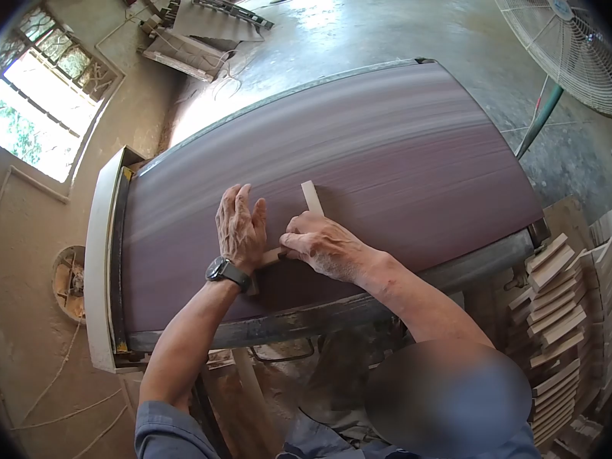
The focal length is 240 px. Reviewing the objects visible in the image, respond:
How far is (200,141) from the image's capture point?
0.530m

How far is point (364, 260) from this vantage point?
28.2 centimetres

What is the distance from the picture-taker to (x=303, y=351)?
104.4 cm

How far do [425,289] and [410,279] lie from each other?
0.024 meters

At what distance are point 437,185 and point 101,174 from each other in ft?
3.429

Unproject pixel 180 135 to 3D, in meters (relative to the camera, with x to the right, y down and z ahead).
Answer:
(-1.231, -0.928, 1.943)

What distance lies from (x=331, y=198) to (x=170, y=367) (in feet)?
1.129

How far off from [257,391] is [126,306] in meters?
0.731

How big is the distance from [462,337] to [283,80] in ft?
7.221

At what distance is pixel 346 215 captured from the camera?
0.380m

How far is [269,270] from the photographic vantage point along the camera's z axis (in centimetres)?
36.9

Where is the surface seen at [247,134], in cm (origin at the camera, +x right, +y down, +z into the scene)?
(-12.8, -20.9, 47.6)

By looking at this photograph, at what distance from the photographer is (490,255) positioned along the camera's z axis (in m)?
0.296

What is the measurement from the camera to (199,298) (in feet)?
0.957

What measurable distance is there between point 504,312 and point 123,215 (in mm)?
1041

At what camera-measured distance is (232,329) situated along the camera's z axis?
1.206 feet

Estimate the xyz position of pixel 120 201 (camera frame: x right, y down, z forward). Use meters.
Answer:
(-0.569, -0.088, 0.549)

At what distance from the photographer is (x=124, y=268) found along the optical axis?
0.481 m
